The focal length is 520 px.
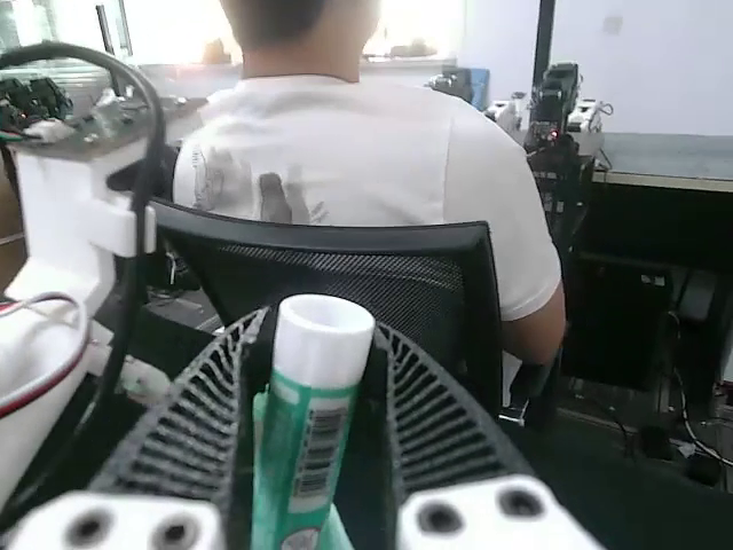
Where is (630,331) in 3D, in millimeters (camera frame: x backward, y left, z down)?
(-1462, -760, 175)

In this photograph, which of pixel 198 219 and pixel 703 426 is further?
pixel 703 426

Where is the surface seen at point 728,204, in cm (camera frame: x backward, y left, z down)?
(-121.3, -86.2, -15.1)

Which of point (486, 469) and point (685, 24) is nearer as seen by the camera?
point (486, 469)

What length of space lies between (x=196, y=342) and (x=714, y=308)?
143.3cm

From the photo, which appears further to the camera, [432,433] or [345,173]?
[345,173]

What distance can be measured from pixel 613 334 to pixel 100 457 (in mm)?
1403

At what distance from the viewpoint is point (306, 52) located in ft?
1.67

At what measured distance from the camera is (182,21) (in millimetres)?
2133

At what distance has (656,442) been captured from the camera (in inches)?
54.19

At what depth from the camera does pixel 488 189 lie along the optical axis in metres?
0.47

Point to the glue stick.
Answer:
(312, 427)

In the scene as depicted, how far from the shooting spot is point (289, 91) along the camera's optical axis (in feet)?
1.64

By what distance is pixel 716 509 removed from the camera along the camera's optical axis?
34.9 centimetres

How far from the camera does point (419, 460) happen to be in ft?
0.30

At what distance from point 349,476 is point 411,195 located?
0.793 feet

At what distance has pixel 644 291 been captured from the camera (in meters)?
1.40

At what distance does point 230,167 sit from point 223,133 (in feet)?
0.12
